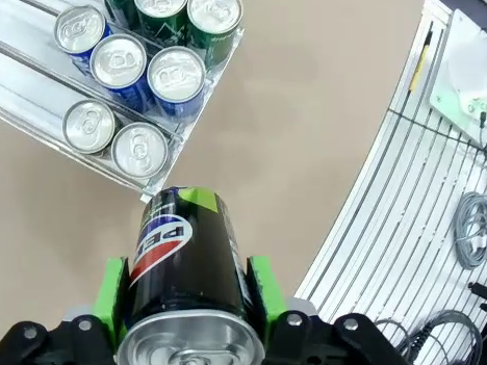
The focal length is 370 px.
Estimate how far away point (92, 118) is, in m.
0.34
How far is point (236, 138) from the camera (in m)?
0.47
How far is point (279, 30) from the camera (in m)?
0.47
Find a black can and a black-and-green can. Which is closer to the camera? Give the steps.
Black can: at (191, 343), depth ~ 10.5 cm
Black-and-green can: at (214, 5), depth ~ 33.0 cm
Comparison: 10.5 < 33.0
Answer: black can
